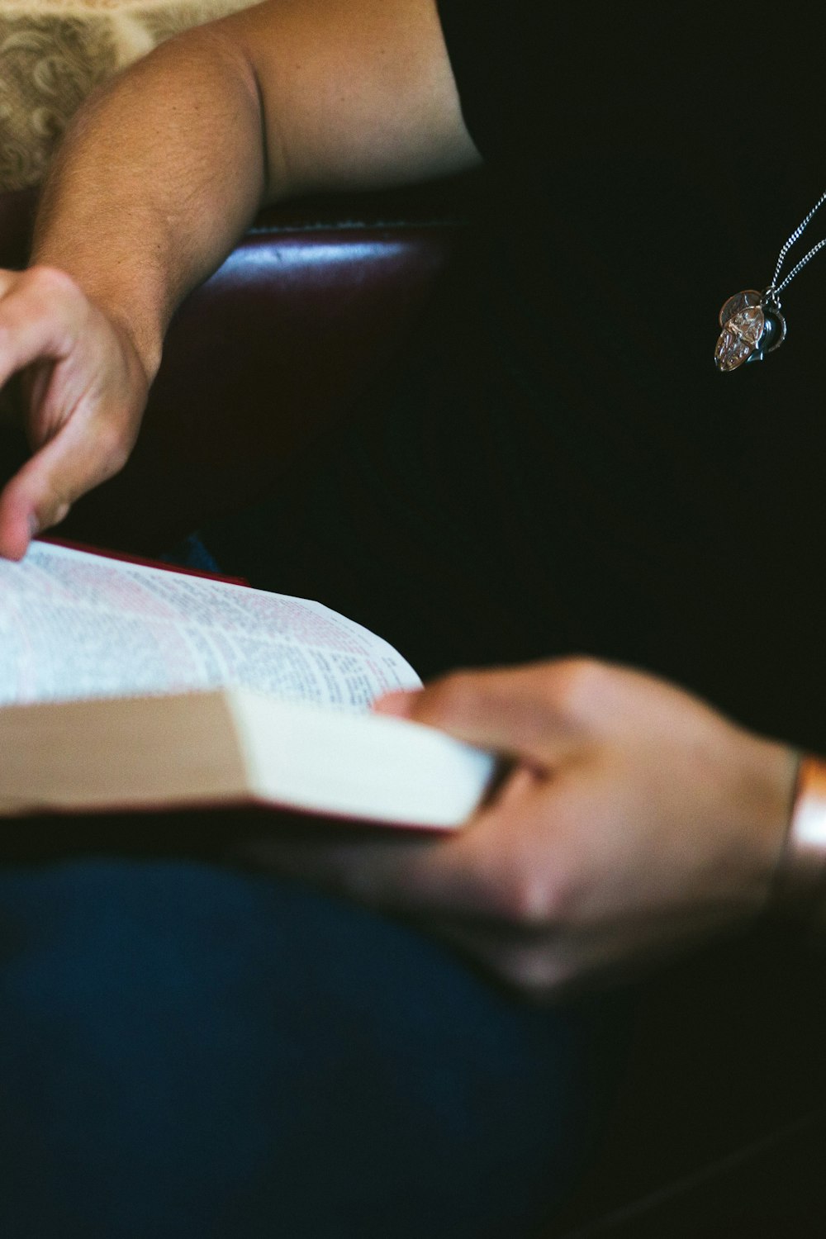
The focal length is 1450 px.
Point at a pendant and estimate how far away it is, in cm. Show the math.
Location: (749, 329)
Edge pixels: (722, 373), (773, 289)
Span in the image = √((773 - 722)² + (373 - 289)²) = 98 px
Real span ≈ 3.0 cm
Depth = focal length × real span / span in the image = 1450 × 3.0 / 98 = 44.4 cm
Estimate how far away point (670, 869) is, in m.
0.313
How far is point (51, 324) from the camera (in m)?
0.385
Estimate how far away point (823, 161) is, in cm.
45.1
